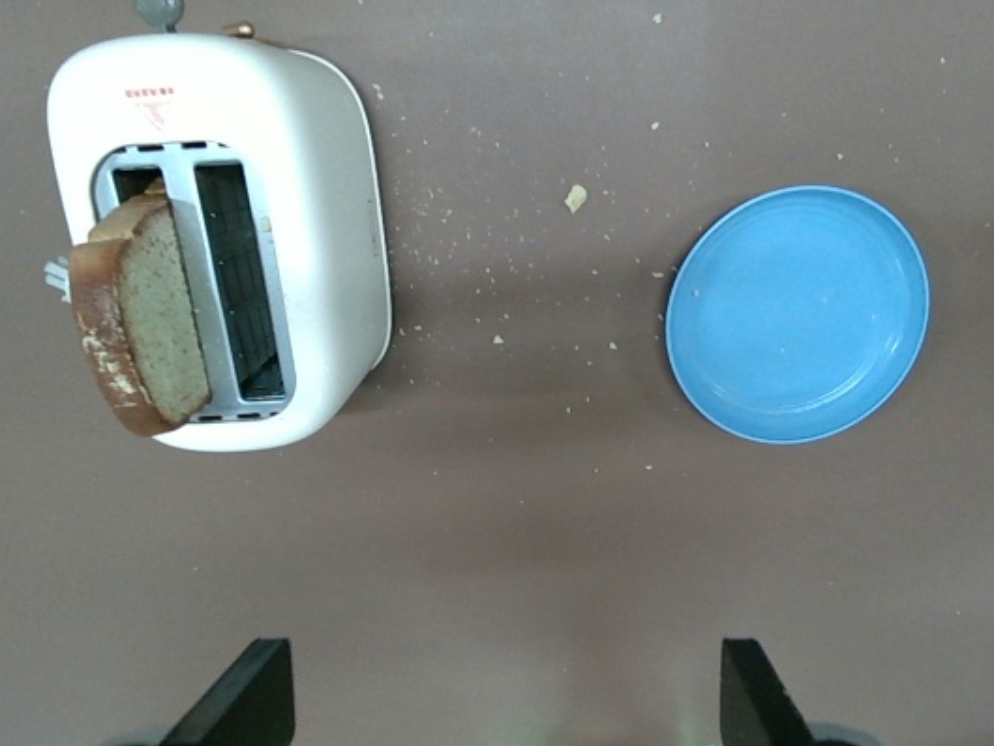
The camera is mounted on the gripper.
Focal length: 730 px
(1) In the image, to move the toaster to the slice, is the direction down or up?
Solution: down
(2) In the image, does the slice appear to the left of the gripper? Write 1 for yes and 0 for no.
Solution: 1
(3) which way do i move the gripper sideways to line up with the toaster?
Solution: left
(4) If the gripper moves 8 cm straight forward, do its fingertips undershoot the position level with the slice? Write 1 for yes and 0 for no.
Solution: 1
